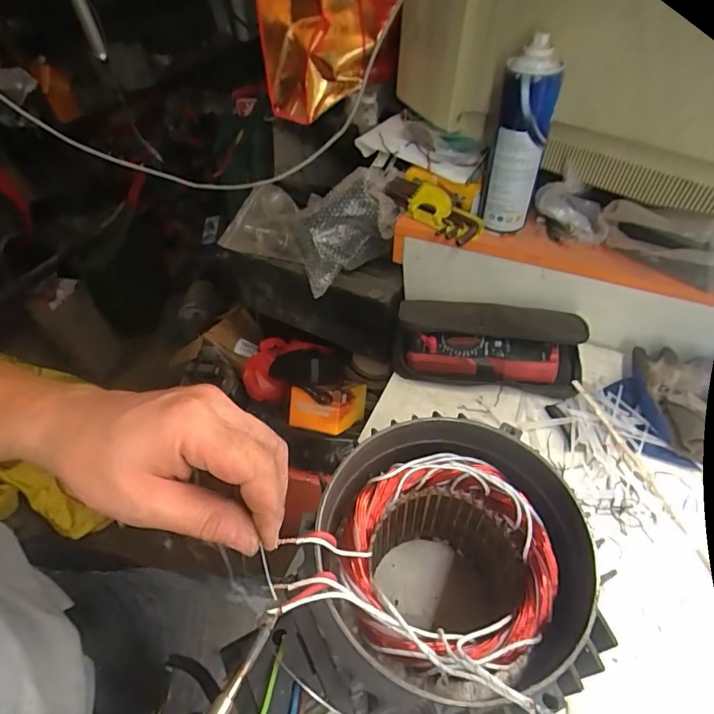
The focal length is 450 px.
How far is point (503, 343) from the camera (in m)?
0.560
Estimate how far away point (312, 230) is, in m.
0.704
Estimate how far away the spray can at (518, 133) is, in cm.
54.8
